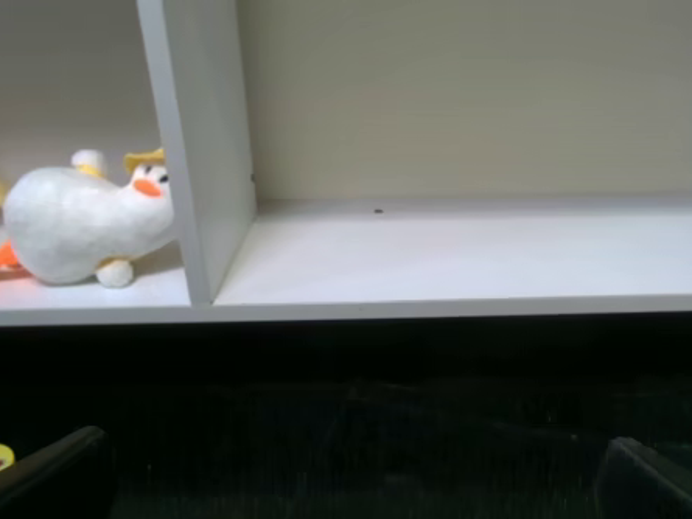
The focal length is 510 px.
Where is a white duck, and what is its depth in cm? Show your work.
Pixel: (87, 224)
Edges: (50, 169), (52, 284)
Size in the image = sqrt((52 - 50)**2 + (284 - 169)**2) = 115 px
Actual size ~ 7.5 cm
Depth = focal length * actual size / size in the image = 510 * 7.5 / 115 = 33.3 cm
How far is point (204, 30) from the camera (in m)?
0.31
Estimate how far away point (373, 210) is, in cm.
45.9
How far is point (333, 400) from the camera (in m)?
0.36
